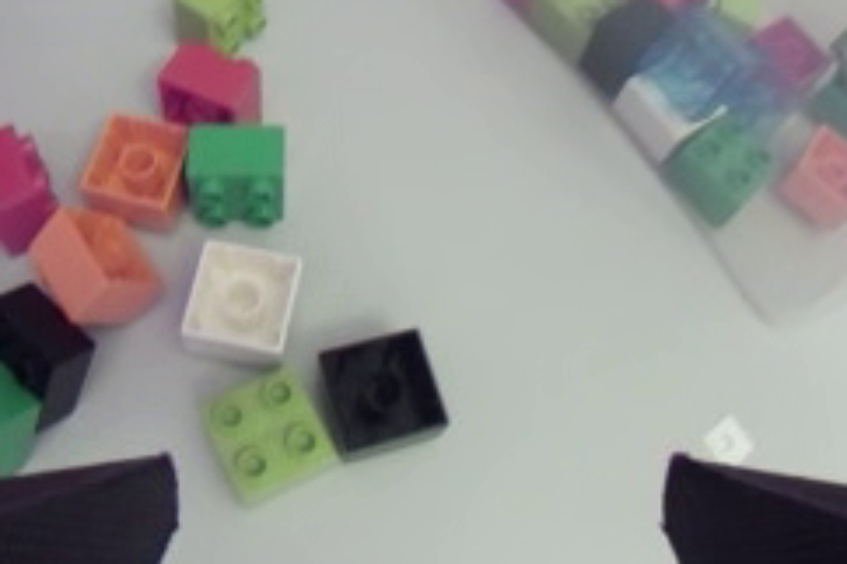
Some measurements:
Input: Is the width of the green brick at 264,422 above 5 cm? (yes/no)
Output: No
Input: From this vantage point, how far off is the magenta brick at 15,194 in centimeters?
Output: Around 23.0 cm
